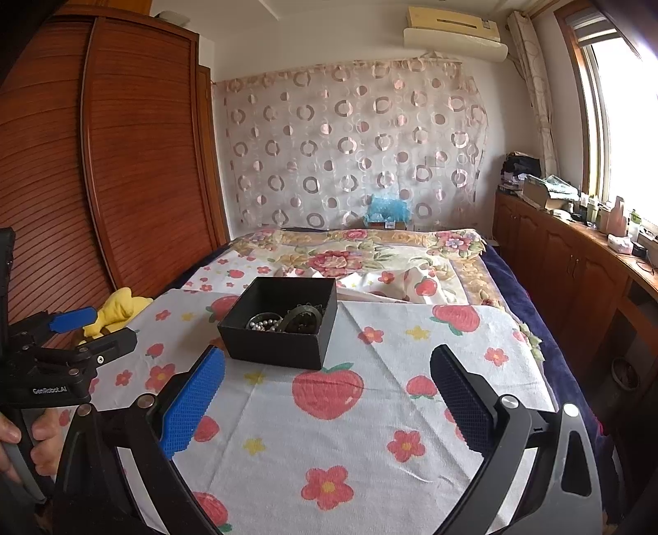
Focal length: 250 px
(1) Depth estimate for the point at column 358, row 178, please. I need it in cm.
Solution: Estimated at 197.6cm.
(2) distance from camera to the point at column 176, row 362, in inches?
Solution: Roughly 11.8in.
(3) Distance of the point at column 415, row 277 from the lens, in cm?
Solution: The point at column 415, row 277 sits about 81.9cm away.
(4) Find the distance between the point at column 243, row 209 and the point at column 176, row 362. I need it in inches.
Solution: ~86.1in
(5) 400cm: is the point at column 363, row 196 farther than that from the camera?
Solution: nope
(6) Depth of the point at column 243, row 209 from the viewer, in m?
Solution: Roughly 2.261m from the viewpoint.
